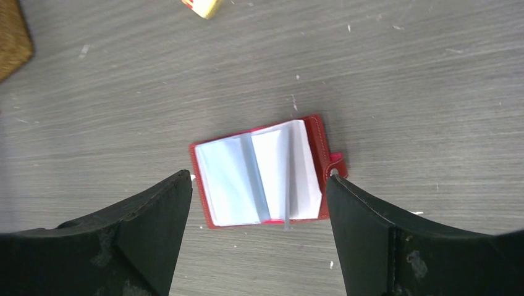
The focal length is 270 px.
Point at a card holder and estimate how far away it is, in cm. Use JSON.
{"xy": [259, 208], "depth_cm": 28.2}
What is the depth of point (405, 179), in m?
0.241
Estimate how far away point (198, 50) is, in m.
0.304
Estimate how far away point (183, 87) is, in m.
0.317
